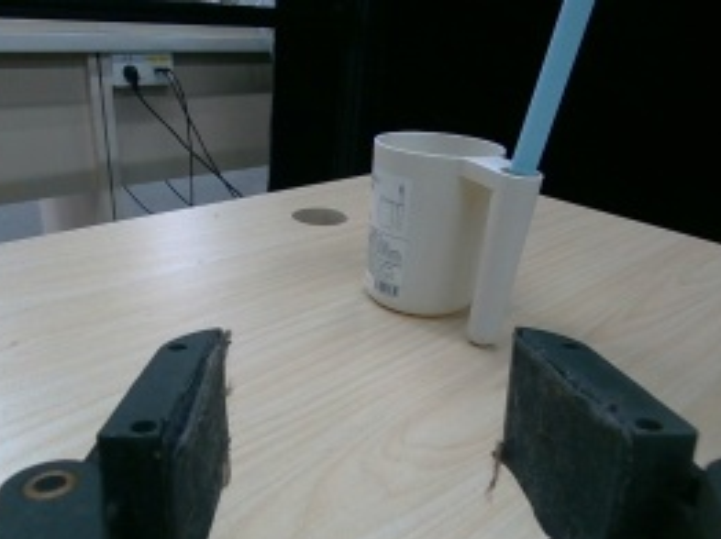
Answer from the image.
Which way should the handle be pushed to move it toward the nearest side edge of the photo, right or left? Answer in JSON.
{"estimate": "right"}
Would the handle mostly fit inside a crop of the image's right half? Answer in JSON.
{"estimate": "yes"}
